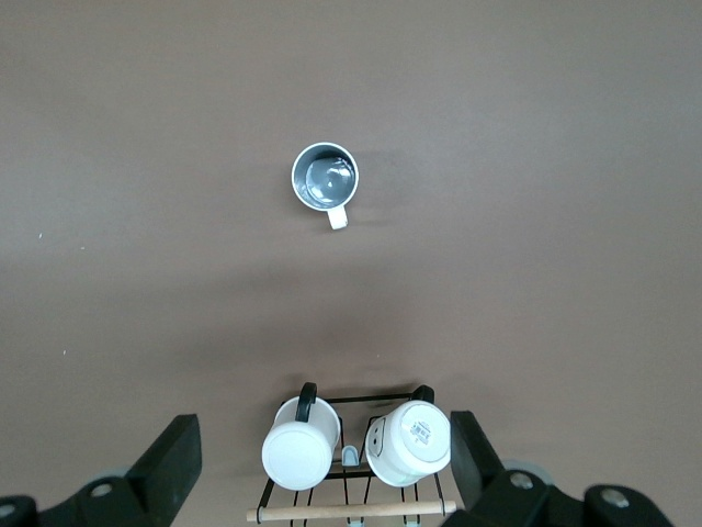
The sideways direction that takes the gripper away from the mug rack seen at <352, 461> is left.
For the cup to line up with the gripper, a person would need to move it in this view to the right.
